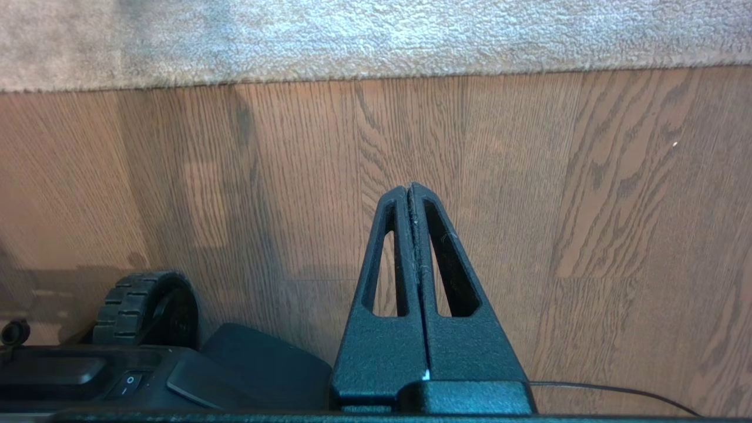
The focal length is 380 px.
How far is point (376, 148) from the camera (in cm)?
45.6
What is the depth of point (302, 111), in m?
0.444
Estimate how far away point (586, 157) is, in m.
0.446
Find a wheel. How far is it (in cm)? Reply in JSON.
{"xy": [150, 298], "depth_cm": 45.8}
